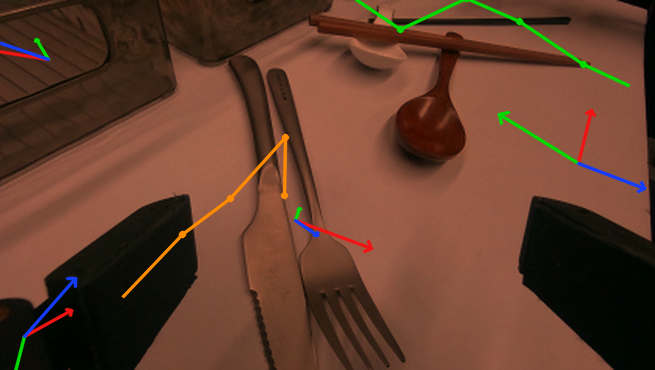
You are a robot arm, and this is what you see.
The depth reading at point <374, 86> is 23 centimeters.
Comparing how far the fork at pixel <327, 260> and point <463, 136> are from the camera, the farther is point <463, 136>.
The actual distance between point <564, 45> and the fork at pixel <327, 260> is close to 34 centimeters.
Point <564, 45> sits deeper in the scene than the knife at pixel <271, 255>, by 19 centimeters.
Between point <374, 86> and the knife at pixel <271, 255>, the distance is 15 centimeters.
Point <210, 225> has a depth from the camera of 15 centimeters.
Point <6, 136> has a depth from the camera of 14 centimeters.
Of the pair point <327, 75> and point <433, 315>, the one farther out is point <327, 75>.
